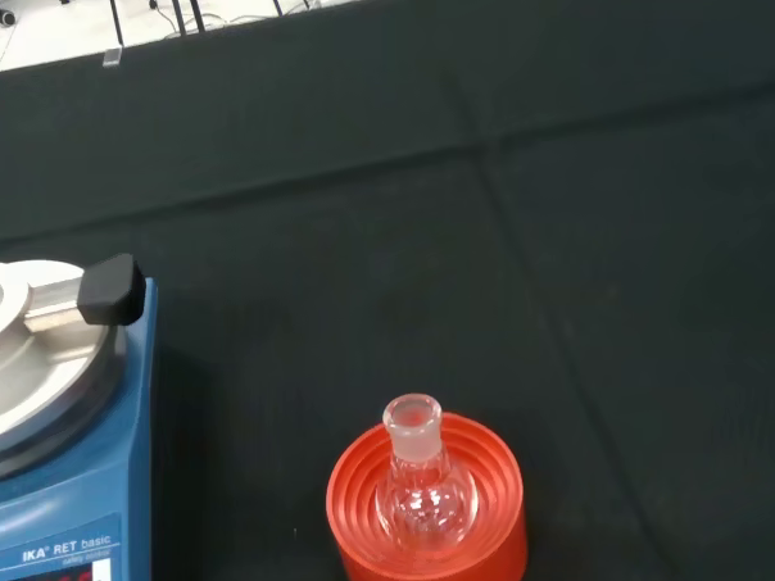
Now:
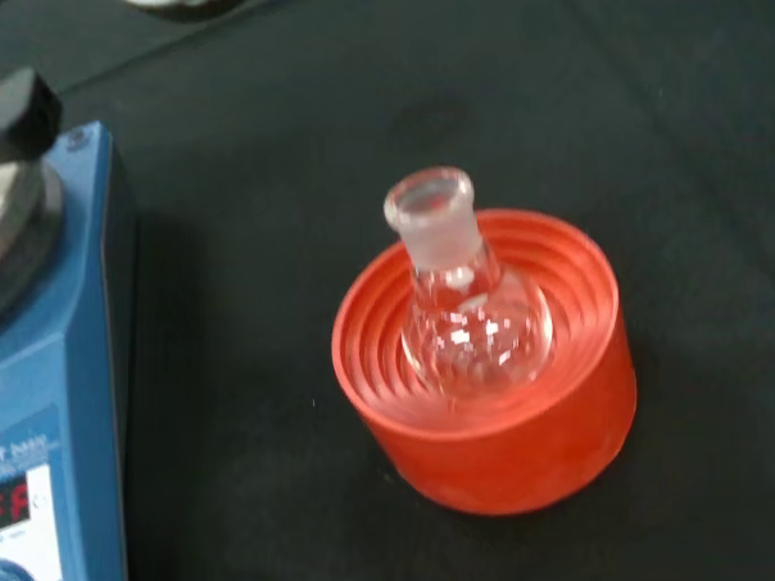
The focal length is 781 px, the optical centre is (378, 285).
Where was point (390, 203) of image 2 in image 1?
[387, 411]
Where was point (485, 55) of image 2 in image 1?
[448, 267]
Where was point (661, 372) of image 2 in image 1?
[545, 543]
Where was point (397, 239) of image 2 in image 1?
[369, 406]
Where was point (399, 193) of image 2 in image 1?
[393, 406]
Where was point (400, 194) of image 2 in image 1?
[394, 407]
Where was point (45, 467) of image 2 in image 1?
[107, 560]
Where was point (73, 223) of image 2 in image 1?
[130, 364]
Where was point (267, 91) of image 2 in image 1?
[276, 260]
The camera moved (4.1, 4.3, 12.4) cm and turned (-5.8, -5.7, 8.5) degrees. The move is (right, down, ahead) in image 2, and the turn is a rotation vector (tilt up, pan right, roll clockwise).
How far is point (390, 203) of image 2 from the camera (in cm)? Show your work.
Same point in image 1: (387, 411)
Lens distortion: small
With the camera's turn undone = (387, 411) rotated by (5.8, 5.7, -8.5) degrees = (477, 323)
Disparity in y = 323 - 203 = 120 px
Pixels from centre = 323 - 285 = 38 px
Depth = (focal length * move down - pixels from centre * move ahead) / disparity = (781 * 4.3 - 38 * 12.4) / 120 = (3358.3 - 471.2) / 120 = 2887.1 / 120 = 24.1 cm
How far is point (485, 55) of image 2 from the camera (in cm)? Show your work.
Same point in image 1: (448, 267)
Lens distortion: small
With the camera's turn undone = (448, 267) rotated by (5.8, 5.7, -8.5) degrees = (519, 171)
Disparity in y = 171 - 55 = 116 px
Pixels from centre = 171 - 285 = -114 px
Depth = (focal length * move down - pixels from centre * move ahead) / disparity = (781 * 4.3 - (-114) * 12.4) / 116 = (3358.3 - (-1413.6)) / 116 = 4771.9 / 116 = 41.1 cm
